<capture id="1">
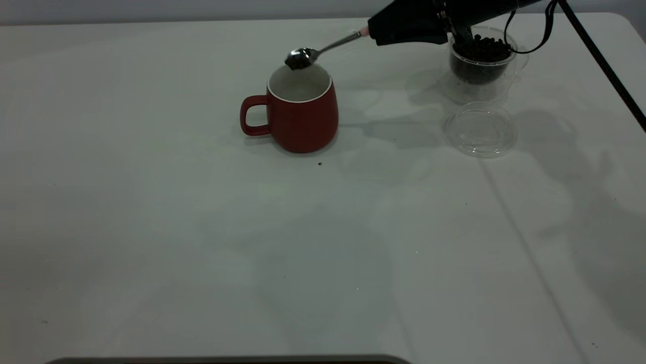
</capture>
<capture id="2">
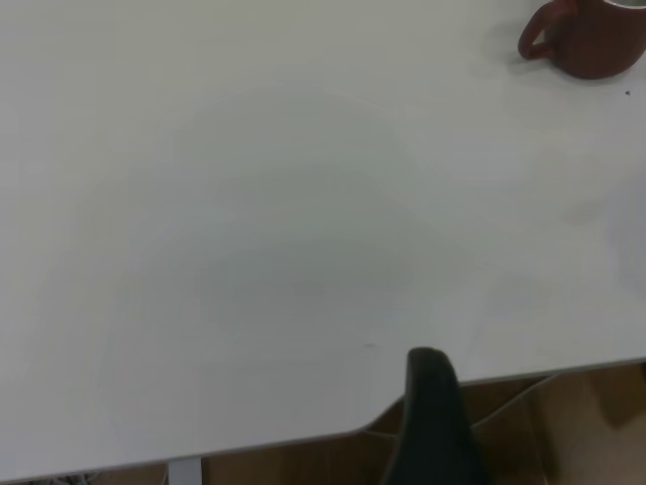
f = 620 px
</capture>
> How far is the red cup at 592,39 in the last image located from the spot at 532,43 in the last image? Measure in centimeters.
4.9 cm.
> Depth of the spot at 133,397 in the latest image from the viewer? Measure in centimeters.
45.4 cm.
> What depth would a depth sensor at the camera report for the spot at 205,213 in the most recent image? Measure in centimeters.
51.9 cm.
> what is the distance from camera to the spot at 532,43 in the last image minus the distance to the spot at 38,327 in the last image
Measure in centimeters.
7.7 cm.
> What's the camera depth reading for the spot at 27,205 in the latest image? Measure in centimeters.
52.2 cm.
